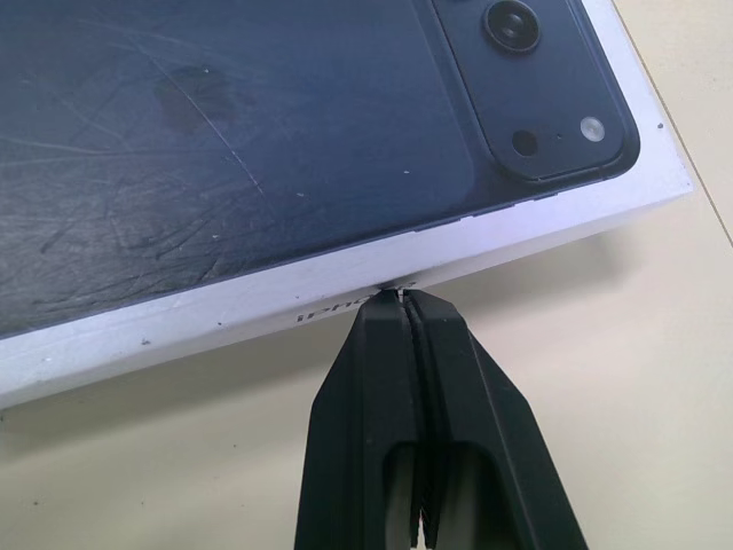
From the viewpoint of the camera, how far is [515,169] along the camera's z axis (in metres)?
0.103

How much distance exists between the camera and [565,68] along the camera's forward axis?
4.42 inches

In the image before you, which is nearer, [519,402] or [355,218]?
[519,402]

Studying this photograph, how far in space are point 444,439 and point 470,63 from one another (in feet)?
0.287

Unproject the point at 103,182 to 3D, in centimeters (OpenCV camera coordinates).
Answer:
(-5.0, -1.8, 8.7)

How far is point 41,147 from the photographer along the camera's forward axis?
3.41 inches

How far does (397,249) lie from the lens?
0.094 m

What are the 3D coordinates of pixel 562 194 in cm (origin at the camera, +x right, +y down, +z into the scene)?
(4.7, -1.9, 10.4)

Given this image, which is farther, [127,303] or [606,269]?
[606,269]

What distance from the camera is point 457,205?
3.88 inches

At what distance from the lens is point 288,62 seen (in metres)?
0.098

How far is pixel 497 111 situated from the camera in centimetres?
10.6

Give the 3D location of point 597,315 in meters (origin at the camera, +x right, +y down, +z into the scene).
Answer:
(0.083, 0.014, 0.157)

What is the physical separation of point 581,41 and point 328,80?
6.8 centimetres

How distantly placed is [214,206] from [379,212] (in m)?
0.033

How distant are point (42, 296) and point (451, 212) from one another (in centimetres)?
8.2

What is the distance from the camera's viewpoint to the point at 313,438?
0.203 feet

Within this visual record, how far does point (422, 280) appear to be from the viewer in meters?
0.105

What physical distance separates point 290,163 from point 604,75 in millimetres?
85

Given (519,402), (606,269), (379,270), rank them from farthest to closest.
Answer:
1. (606,269)
2. (379,270)
3. (519,402)

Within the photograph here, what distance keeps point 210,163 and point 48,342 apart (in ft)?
0.146

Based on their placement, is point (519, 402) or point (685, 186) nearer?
point (519, 402)

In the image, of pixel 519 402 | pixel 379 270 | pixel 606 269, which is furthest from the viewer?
pixel 606 269
